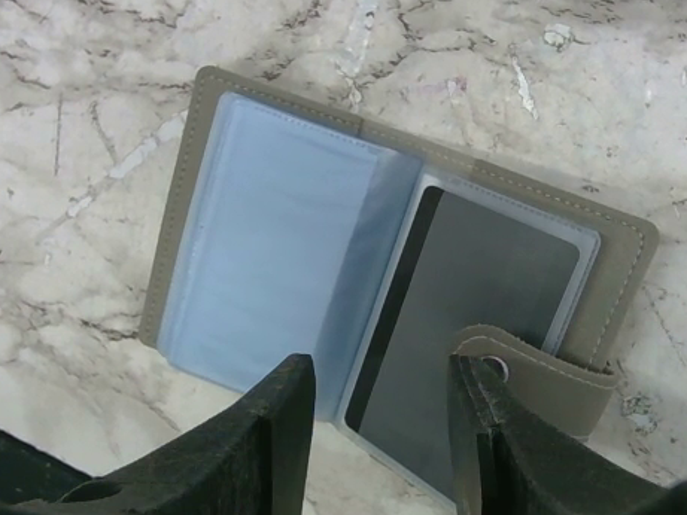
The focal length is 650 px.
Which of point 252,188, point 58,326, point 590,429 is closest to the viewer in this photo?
point 590,429

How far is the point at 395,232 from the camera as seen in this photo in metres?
0.205

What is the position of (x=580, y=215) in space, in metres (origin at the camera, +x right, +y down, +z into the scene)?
(0.064, -0.012, 0.170)

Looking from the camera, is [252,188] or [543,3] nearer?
[543,3]

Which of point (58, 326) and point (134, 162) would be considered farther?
point (58, 326)

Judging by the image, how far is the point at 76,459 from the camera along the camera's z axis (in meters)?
0.290

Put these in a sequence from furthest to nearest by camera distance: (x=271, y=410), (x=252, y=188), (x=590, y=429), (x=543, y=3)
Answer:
(x=252, y=188), (x=543, y=3), (x=590, y=429), (x=271, y=410)

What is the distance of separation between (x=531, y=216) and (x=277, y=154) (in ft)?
0.270

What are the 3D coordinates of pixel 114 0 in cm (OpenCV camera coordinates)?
(-8.5, -9.7, 25.7)

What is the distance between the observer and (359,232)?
0.672 ft

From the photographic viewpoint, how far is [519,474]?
0.077m

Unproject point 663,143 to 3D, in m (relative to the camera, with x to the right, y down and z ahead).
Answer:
(0.092, -0.033, 0.178)

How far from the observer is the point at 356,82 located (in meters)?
0.218

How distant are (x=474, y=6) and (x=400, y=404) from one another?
12.6 centimetres

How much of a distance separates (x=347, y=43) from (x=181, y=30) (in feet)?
0.221

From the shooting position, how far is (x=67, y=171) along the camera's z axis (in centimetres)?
27.5

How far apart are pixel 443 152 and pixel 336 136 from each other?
34 millimetres

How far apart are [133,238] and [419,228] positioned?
124mm

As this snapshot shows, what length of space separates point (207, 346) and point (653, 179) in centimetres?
15.3

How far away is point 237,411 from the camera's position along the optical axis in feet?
0.355

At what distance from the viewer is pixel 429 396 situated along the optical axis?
0.195m

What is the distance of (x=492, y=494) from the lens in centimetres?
8.3

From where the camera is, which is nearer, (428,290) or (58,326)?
(428,290)
